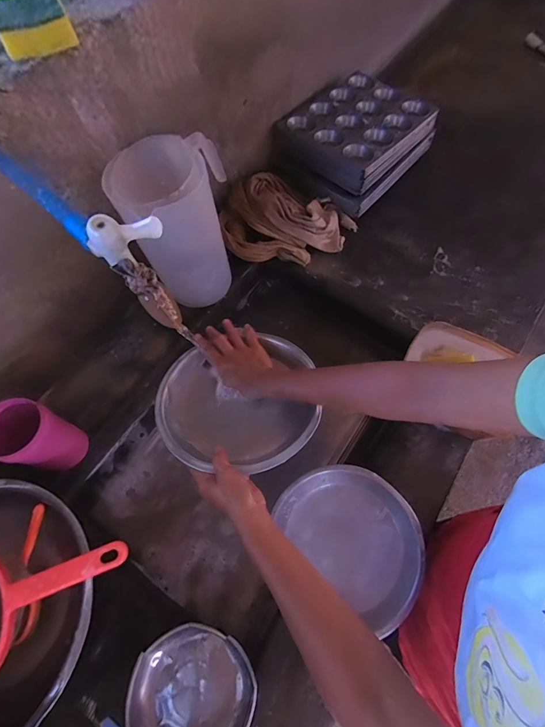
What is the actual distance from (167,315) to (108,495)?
44.7 centimetres

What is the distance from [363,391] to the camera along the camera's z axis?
1.377 ft

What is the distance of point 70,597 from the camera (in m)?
0.536

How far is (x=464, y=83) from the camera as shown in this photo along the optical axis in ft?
3.598

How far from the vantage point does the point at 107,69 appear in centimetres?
48.6

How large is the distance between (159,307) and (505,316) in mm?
672

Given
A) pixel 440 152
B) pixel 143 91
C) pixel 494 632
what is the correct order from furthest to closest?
pixel 440 152 > pixel 143 91 > pixel 494 632

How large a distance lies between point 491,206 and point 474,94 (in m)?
0.582

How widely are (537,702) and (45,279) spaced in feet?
2.366

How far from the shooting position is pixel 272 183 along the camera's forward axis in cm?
79.3

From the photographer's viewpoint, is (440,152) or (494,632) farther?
(440,152)

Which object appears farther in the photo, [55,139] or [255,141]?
[255,141]

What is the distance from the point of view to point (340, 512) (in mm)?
558

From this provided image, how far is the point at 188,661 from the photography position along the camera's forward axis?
49.5 cm

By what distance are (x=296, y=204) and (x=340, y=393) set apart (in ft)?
1.719

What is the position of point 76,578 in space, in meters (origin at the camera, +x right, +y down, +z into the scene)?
(-0.249, 0.276, 0.458)

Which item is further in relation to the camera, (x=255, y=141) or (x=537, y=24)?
(x=537, y=24)

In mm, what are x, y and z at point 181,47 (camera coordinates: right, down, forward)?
(-133, -472, 550)

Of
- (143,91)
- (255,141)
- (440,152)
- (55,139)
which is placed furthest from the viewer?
(440,152)

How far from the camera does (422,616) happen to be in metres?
0.497

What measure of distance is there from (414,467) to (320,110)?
32.34 inches

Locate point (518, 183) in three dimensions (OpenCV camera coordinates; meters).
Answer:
(0.620, -0.448, 0.851)

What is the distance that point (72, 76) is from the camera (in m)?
0.459
